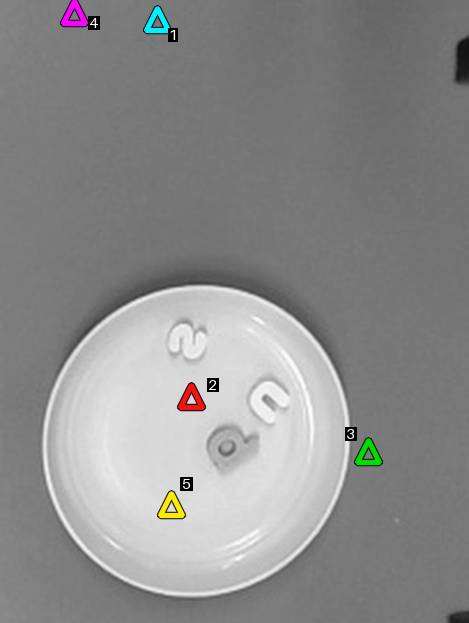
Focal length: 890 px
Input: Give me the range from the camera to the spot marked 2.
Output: It's 0.584 m away.
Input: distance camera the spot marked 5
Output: 0.584 m or so.
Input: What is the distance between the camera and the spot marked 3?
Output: About 0.622 m from the camera.
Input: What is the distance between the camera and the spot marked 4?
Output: About 0.558 m from the camera.
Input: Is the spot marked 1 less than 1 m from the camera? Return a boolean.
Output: True
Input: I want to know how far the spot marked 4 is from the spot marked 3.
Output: 0.352 m or so.
